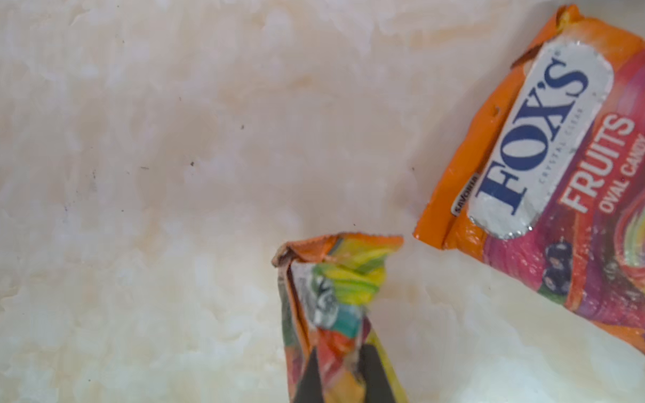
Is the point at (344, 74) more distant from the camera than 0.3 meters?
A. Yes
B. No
B
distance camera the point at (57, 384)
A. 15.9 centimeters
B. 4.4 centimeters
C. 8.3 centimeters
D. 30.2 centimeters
D
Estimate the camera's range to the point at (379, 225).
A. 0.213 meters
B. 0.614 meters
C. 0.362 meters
A
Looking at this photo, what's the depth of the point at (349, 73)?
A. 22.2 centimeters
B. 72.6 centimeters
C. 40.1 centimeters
A
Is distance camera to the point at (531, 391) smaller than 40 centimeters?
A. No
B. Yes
B
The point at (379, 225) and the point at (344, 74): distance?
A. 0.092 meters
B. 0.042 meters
A
